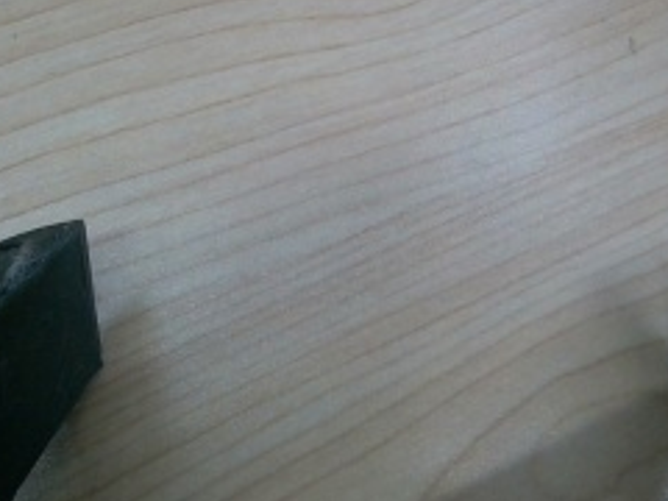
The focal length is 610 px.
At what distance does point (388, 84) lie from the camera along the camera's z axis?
11.9cm

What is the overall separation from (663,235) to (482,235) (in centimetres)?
3.2

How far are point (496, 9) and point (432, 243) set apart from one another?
57mm

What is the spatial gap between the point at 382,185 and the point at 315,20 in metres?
0.04

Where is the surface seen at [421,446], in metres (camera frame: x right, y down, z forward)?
(0.013, 0.030, 0.093)

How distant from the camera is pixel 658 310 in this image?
0.10 meters

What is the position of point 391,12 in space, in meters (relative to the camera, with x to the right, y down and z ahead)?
(0.012, -0.050, 0.126)

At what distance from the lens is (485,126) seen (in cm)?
11.5

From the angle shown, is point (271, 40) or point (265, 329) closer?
point (265, 329)

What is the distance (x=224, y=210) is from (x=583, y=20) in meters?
0.09

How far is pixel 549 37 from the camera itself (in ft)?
0.41

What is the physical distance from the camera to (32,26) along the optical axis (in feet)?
0.41

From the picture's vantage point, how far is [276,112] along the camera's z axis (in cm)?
11.6

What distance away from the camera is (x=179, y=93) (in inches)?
4.64

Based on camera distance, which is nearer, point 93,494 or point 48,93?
point 93,494

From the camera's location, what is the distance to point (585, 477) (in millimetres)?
91

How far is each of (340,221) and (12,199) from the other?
0.06 meters

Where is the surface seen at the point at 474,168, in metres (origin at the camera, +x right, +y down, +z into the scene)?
(0.026, -0.015, 0.112)

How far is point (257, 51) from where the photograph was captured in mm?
122
